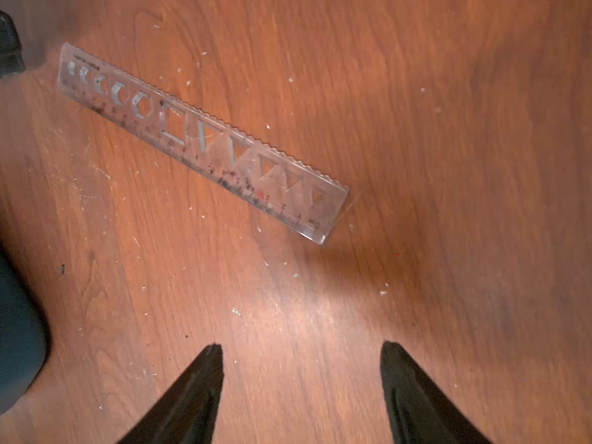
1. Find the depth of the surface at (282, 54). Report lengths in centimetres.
11.9 centimetres from the camera.
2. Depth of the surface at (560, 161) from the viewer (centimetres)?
Depth: 8.8 centimetres.
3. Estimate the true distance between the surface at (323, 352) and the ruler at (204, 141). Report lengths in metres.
Best guess: 0.125 metres.
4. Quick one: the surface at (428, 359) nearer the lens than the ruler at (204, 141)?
yes
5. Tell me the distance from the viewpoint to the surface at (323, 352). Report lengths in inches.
5.2 inches, roughly.
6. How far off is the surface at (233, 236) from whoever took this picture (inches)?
Roughly 5.6 inches from the viewpoint.
